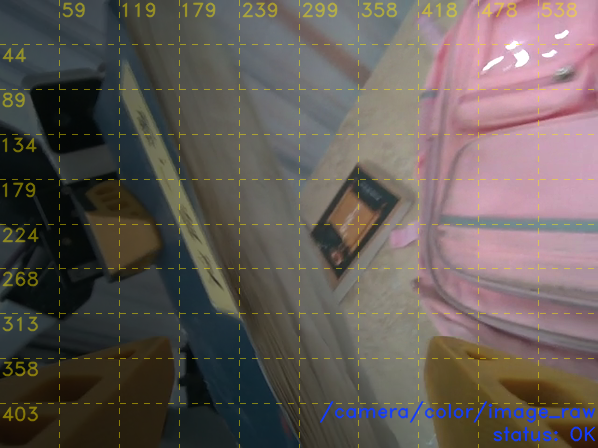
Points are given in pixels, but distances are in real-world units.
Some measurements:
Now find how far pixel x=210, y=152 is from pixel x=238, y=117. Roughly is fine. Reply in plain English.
From pixel x=238, y=117 to pixel x=210, y=152 it is 14 mm.
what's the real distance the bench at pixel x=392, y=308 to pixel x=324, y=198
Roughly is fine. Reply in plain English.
The segment joining the bench at pixel x=392, y=308 and pixel x=324, y=198 has a length of 266 mm.
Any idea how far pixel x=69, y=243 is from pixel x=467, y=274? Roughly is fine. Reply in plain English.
The distance from pixel x=69, y=243 to pixel x=467, y=274 is 306 mm.
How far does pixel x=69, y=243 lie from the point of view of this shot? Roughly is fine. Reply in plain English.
Pixel x=69, y=243 lies at roughly 230 mm from the camera.
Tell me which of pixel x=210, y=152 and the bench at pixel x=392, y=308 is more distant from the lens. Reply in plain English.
Of the two, pixel x=210, y=152 and the bench at pixel x=392, y=308, the farther is the bench at pixel x=392, y=308.
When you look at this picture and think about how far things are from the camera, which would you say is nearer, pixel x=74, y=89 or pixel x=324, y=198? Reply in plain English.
In the comparison between pixel x=74, y=89 and pixel x=324, y=198, the closer to the camera is pixel x=74, y=89.
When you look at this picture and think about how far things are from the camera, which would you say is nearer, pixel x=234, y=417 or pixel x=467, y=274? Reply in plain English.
Weighing pixel x=234, y=417 against pixel x=467, y=274 for camera distance, the nearer is pixel x=234, y=417.
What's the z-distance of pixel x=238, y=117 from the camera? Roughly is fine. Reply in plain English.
The distance between the camera and pixel x=238, y=117 comes out to 112 mm.
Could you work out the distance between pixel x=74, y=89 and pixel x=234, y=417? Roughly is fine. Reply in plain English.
Going straight from pixel x=74, y=89 to pixel x=234, y=417 covers 203 mm.
